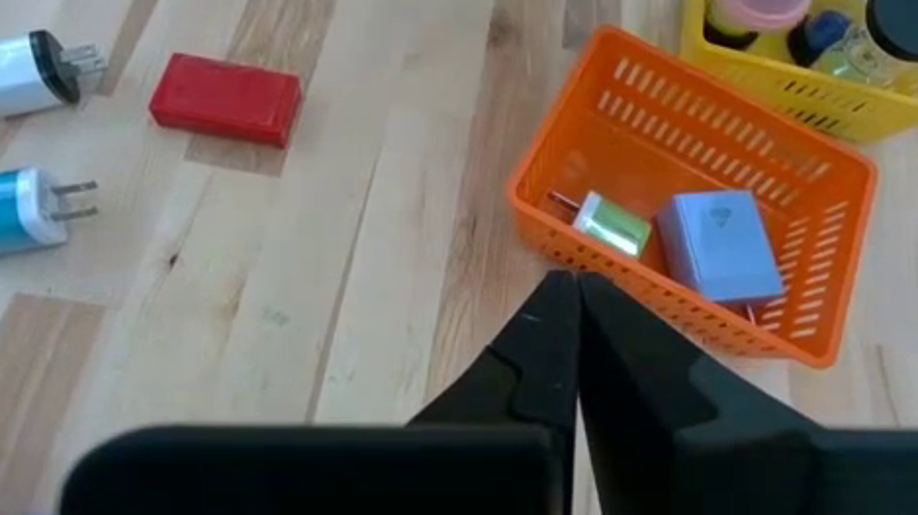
Which side of the light-blue plug block @ (721,261) do I nudge, left or right, so it ends up closer to the middle of the image? Answer in JSON. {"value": "right"}
If the camera were level and pointing due south, would the red rectangle be toward the west or east? Answer in JSON. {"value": "east"}
A box must be placed so both the red rectangle and the light-blue plug block @ (721,261) are to its left in the image. Which one should it sit just beside, the red rectangle or the light-blue plug block @ (721,261)? Answer in JSON. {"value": "the light-blue plug block"}
